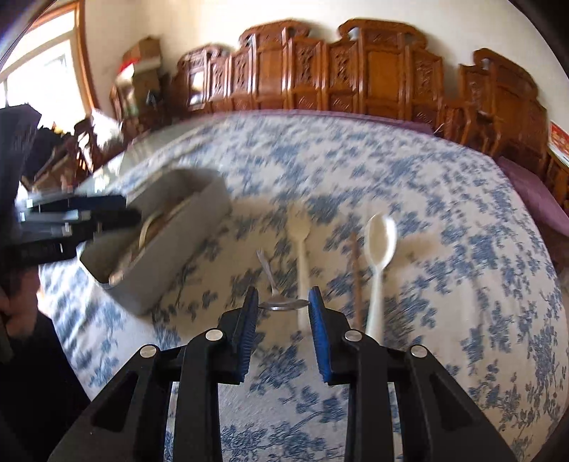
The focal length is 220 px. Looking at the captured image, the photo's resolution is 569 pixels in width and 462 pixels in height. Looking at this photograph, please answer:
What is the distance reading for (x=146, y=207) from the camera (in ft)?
0.926

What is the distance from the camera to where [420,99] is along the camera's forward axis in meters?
0.868

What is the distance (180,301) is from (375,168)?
13.97 inches

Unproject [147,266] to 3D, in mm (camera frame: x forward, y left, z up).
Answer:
(177, 129, -32)

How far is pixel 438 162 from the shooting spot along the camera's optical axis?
372 millimetres

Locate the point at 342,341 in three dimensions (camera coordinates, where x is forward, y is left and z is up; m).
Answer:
(0.074, -0.022, -0.042)

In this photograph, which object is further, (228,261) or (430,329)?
(228,261)

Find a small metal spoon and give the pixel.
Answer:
(281, 302)

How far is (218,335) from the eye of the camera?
0.239ft

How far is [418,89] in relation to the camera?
0.850m

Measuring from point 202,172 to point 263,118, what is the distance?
487 millimetres

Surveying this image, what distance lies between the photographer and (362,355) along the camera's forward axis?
6.4 centimetres

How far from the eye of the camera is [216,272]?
21.8cm

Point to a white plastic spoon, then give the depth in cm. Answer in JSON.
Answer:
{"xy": [380, 245], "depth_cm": 21.1}

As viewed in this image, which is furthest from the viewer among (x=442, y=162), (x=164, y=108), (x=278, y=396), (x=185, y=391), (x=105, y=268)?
(x=164, y=108)

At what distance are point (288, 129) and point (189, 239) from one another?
44.5cm

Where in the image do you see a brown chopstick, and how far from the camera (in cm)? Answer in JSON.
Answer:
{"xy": [356, 277], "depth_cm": 19.7}

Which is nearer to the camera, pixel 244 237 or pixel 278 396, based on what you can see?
pixel 278 396

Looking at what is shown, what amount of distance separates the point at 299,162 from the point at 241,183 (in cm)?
11.3

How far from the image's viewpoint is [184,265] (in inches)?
9.01
